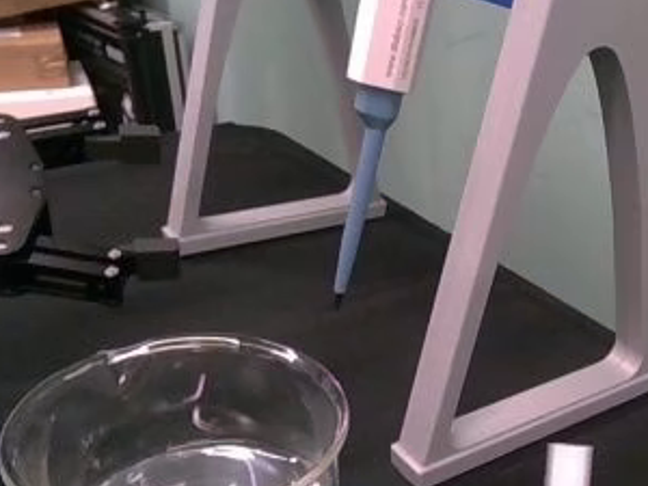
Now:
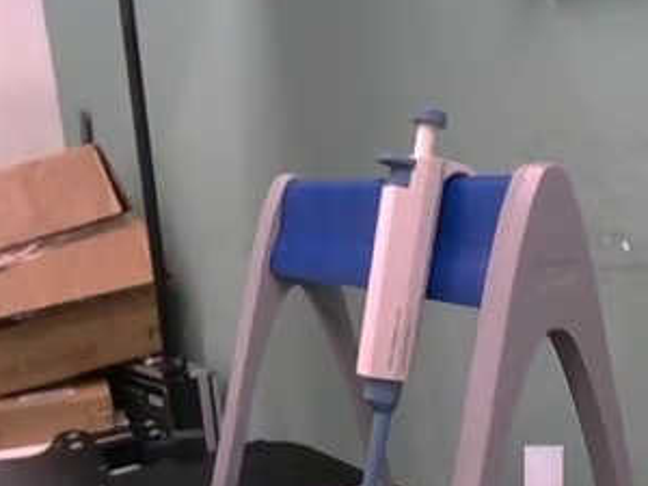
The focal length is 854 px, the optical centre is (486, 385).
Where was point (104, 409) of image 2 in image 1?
[57, 58]
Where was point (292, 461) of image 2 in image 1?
[267, 150]
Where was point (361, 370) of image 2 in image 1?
[354, 73]
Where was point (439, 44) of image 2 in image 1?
out of view
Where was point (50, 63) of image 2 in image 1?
out of view
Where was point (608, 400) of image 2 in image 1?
[647, 142]
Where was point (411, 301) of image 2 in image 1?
out of view
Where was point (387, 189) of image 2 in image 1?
out of view
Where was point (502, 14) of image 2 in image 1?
out of view
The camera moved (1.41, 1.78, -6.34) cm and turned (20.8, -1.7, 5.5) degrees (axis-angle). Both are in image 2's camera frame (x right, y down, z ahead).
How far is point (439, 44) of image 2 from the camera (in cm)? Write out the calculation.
Same point in image 1: out of view, so can't triangulate
Estimated depth ≈ 101.7 cm
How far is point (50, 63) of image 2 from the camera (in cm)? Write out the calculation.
Same point in image 1: out of view, so can't triangulate
Estimated depth ≈ 236.0 cm
